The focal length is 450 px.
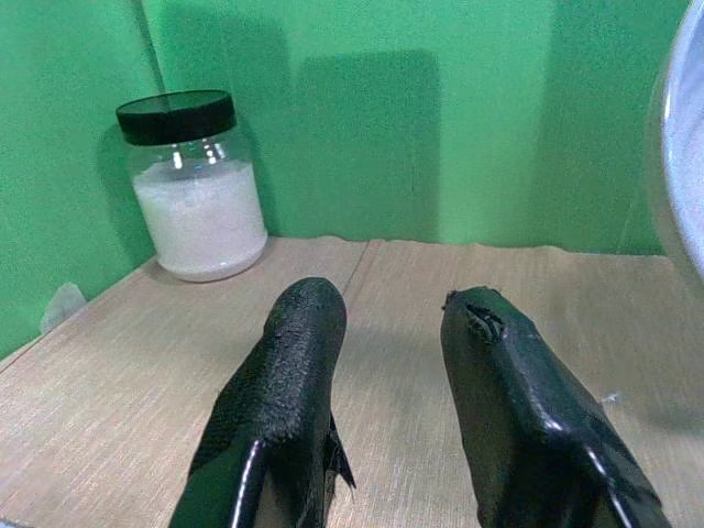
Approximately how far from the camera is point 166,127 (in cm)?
33.5

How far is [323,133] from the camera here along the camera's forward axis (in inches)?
15.88

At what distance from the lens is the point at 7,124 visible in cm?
30.9

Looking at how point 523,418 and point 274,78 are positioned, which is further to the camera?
point 274,78

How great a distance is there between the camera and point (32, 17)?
0.32 meters

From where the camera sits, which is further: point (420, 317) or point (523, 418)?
point (420, 317)

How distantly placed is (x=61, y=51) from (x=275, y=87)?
165 millimetres

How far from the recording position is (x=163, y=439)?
0.26m

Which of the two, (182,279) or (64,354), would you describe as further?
(182,279)

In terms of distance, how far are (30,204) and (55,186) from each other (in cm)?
2.4

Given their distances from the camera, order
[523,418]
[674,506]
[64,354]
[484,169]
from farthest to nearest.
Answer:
[484,169] → [64,354] → [674,506] → [523,418]

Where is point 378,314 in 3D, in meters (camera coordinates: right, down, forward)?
(0.018, 0.039, 0.348)

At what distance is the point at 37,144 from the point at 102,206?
0.225ft

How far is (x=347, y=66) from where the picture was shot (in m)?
0.37

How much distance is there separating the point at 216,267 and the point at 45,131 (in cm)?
16.4

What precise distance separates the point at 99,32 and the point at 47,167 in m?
0.12

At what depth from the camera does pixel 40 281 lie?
341mm

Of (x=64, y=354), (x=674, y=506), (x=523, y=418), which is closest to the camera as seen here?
(x=523, y=418)

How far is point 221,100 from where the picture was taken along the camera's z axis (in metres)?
0.36

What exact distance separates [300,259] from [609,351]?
0.26m

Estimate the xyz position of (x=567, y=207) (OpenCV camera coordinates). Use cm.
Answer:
(18.2, -4.9, 38.1)

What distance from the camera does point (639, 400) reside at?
25.9 centimetres

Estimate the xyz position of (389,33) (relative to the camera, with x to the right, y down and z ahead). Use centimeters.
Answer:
(2.7, -18.2, 34.9)
